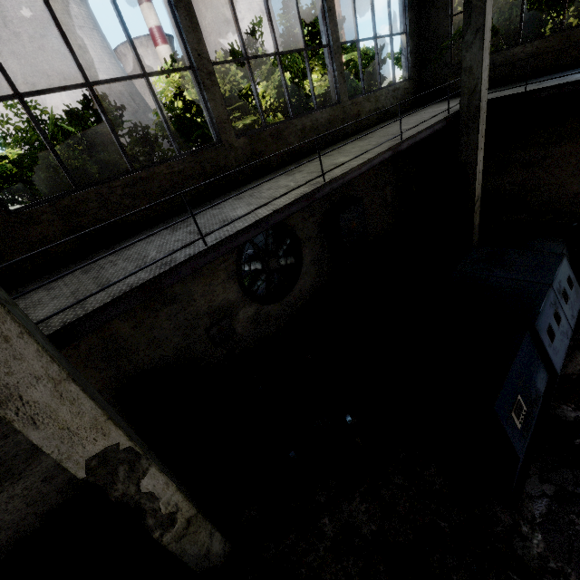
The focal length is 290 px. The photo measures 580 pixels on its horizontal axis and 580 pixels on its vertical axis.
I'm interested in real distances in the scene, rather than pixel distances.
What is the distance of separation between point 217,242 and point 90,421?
7.20 ft

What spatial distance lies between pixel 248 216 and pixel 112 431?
3.00 meters

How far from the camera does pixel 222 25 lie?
75562 mm

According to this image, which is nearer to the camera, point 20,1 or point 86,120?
point 86,120

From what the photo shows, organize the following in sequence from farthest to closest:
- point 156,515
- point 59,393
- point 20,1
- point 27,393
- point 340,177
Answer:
1. point 20,1
2. point 340,177
3. point 156,515
4. point 59,393
5. point 27,393

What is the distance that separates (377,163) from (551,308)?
149 inches

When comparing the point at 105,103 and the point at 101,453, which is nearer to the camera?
the point at 101,453

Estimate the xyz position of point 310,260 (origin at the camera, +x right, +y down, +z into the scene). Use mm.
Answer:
(598, -864, 8508)

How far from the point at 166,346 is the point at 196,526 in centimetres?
330

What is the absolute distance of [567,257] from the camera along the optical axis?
5336 mm

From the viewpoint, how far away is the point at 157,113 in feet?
39.4

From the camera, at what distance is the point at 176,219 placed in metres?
5.36

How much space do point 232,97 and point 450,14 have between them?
7.74 meters

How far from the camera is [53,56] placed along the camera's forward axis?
167ft

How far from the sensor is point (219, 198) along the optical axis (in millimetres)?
5938

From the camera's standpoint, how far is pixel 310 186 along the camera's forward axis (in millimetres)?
4723

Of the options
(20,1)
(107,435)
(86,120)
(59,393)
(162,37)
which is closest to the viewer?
(59,393)

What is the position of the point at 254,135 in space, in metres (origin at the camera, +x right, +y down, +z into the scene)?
(-0.79, -3.41, 6.40)

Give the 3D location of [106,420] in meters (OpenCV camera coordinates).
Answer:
(-1.67, 1.19, 2.63)

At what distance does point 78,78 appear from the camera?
2092 inches

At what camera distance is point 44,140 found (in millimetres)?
4191

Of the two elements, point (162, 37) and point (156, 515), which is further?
point (162, 37)

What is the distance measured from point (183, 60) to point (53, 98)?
61.1m
